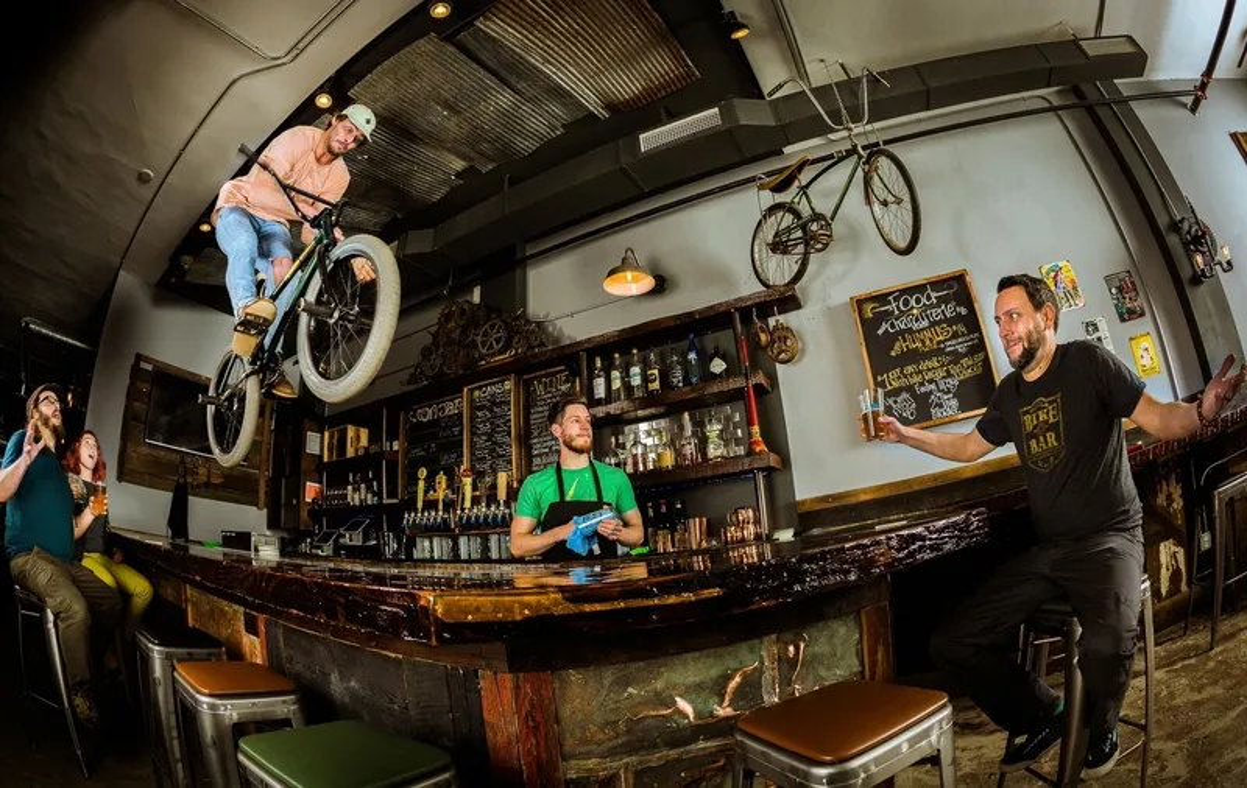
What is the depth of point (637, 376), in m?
3.49
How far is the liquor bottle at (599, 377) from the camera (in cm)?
358.6
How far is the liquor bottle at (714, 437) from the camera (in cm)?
324.0
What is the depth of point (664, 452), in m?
3.30
